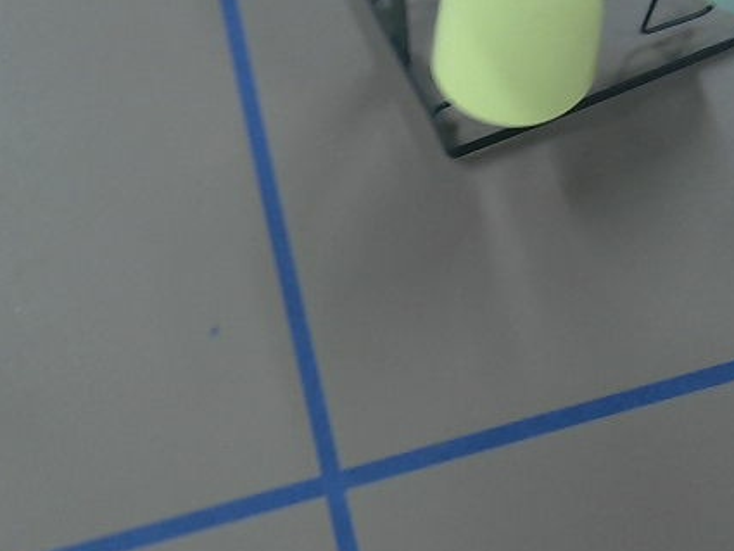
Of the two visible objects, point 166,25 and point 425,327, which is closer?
point 425,327

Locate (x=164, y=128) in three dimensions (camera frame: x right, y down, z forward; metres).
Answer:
(-0.114, -0.083, 0.463)

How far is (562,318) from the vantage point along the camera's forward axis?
16.73 inches

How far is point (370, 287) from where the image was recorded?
17.15 inches

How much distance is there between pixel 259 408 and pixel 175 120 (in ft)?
0.560

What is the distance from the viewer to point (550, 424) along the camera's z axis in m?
0.414

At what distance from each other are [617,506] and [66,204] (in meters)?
0.338

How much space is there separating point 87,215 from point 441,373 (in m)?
0.214

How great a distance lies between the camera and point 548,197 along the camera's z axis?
43.9cm

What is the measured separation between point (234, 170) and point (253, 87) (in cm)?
5.0

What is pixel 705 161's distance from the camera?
0.437 metres

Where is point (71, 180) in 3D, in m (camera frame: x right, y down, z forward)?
(-0.164, -0.053, 0.461)

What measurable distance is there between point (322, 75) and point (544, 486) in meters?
0.257

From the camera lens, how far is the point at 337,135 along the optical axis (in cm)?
45.4

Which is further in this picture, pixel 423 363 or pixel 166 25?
pixel 166 25

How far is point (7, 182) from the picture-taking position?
46.3 cm

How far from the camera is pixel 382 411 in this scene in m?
0.422

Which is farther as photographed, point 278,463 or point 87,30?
point 87,30

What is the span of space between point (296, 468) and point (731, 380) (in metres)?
0.233

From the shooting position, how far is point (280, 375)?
0.430 m

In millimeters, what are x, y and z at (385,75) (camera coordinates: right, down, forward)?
(11, -115, 458)
